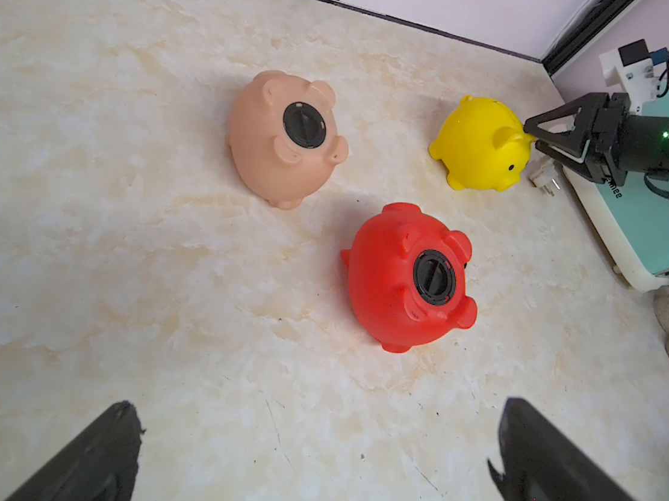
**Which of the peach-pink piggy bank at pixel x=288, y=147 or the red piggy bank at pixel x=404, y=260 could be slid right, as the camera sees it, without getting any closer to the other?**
the red piggy bank

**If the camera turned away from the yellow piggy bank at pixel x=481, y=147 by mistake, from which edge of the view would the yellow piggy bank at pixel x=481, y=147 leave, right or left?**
right

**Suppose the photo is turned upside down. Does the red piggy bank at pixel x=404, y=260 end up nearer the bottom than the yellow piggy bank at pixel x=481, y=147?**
no

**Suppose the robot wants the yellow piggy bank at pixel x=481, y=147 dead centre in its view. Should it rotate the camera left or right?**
right

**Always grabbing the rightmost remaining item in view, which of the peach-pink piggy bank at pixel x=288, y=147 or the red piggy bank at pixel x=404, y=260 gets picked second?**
the peach-pink piggy bank

